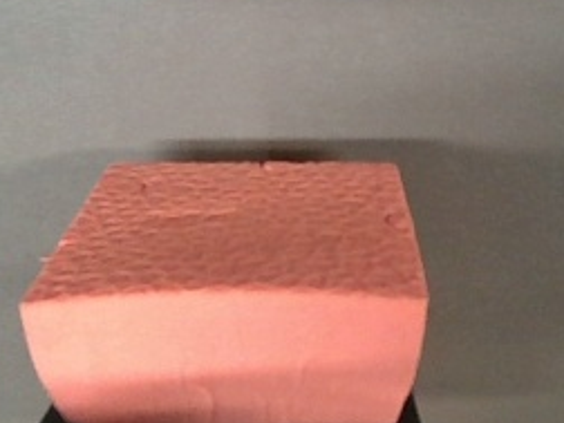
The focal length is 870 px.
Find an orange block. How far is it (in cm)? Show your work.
Pixel: (224, 316)
Edge pixels: (54, 399), (403, 399)
Apparent span = 403 − 54 = 349 px
True span ≈ 5.3 cm
Distance from the camera = focal length × true span / apparent span = 870 × 5.3 / 349 = 13.2 cm
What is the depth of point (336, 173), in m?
0.170
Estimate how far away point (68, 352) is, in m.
0.128
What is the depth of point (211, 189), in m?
0.162
